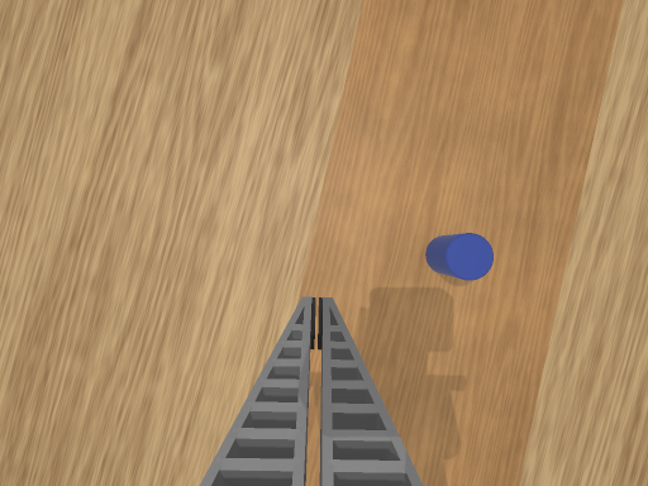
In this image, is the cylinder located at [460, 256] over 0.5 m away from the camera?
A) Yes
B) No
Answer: B
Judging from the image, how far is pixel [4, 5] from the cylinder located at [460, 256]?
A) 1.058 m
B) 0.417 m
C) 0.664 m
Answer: B
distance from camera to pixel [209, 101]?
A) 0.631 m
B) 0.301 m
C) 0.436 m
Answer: B
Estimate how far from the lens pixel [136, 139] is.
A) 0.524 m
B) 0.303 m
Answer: B
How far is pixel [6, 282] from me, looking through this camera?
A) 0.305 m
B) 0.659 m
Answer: A
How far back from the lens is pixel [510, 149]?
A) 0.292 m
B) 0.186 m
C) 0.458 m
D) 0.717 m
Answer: A
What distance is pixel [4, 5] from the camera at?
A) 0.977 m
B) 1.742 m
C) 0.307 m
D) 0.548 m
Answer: C
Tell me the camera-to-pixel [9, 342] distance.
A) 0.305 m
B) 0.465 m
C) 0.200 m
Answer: A
